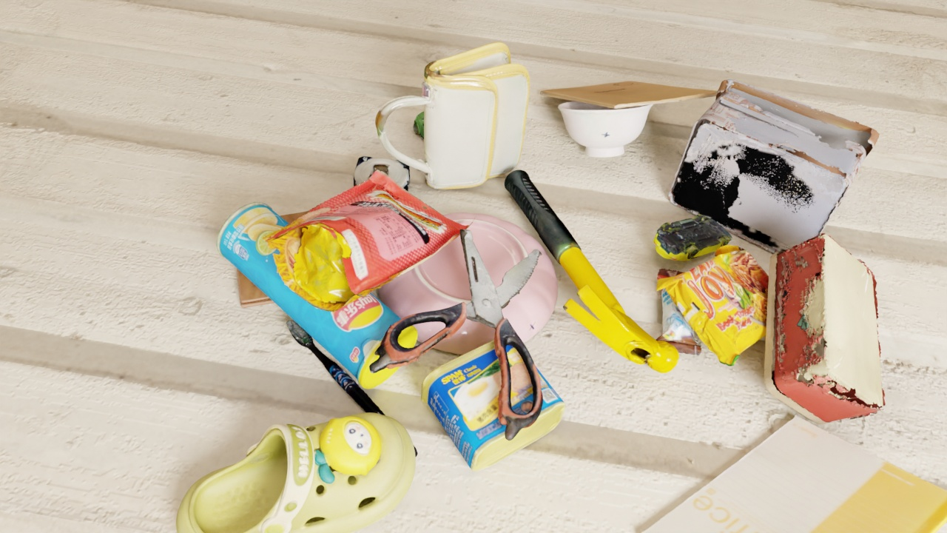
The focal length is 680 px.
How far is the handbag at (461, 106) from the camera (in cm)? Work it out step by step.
Edge pixels: (375, 116), (526, 115)
Actual span parallel to the image plane ≈ 17.2 cm
Span in the image = sqrt((526 - 375)^2 + (116 - 115)^2) = 151 px
Distance from the camera = focal length * actual span / span in the image = 680 * 17.2 / 151 = 77.5 cm
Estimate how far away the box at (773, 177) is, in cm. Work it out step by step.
Edge pixels: (694, 125), (841, 199)
Actual span parallel to the image plane ≈ 19.5 cm
Span in the image = sqrt((841 - 694)^2 + (199 - 125)^2) = 165 px
Distance from the camera = focal length * actual span / span in the image = 680 * 19.5 / 165 = 80.4 cm
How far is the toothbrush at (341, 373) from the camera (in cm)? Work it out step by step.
Edge pixels: (288, 320), (377, 413)
Actual span parallel to the image plane ≈ 11.9 cm
Span in the image = sqrt((377 - 288)^2 + (413 - 320)^2) = 129 px
Distance from the camera = focal length * actual span / span in the image = 680 * 11.9 / 129 = 62.7 cm
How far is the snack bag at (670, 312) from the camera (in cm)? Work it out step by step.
Edge pixels: (660, 268), (686, 354)
Actual span parallel to the image plane ≈ 9.2 cm
Span in the image = sqrt((686 - 660)^2 + (354 - 268)^2) = 90 px
Distance from the camera = focal length * actual span / span in the image = 680 * 9.2 / 90 = 69.5 cm
